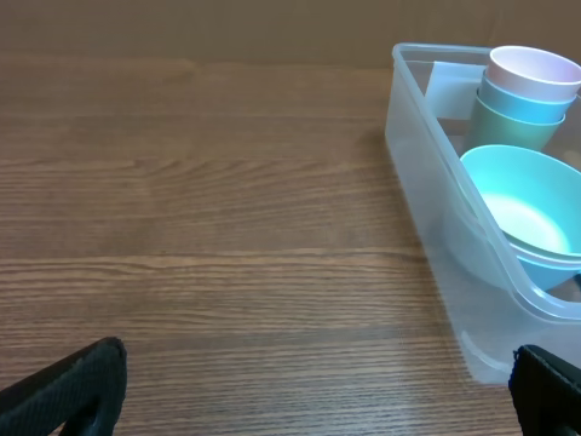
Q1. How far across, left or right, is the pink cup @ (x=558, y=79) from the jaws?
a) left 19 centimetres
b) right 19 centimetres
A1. b) right 19 centimetres

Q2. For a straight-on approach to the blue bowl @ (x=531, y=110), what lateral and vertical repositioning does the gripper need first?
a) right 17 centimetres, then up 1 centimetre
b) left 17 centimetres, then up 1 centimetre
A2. a) right 17 centimetres, then up 1 centimetre

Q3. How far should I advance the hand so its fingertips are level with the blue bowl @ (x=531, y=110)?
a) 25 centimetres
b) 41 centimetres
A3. a) 25 centimetres

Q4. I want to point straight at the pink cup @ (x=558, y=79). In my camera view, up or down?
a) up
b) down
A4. a) up

